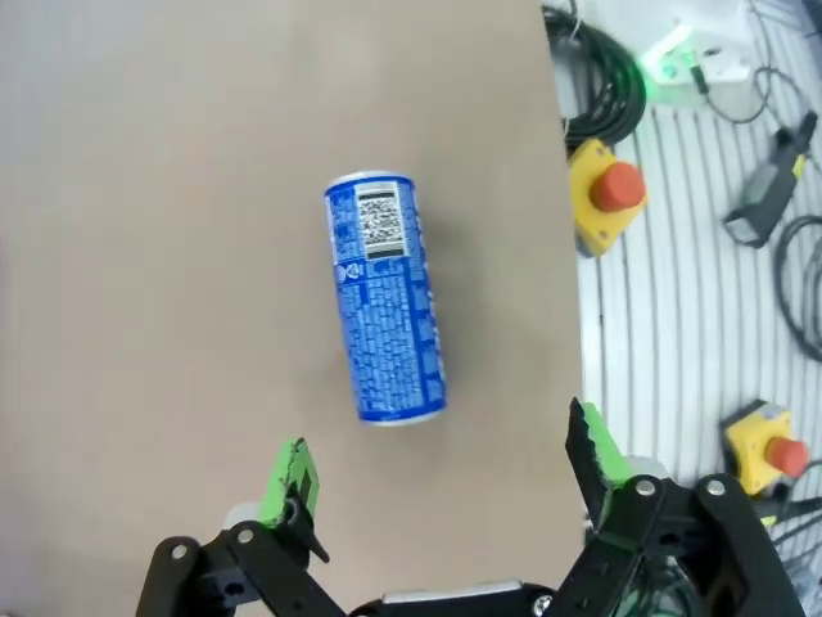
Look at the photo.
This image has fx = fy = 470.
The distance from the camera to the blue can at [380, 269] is 23.4 cm.
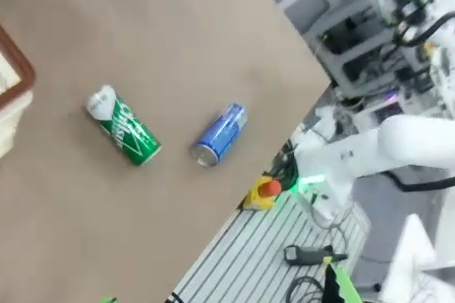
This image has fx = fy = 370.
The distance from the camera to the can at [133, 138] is 54.8 cm.
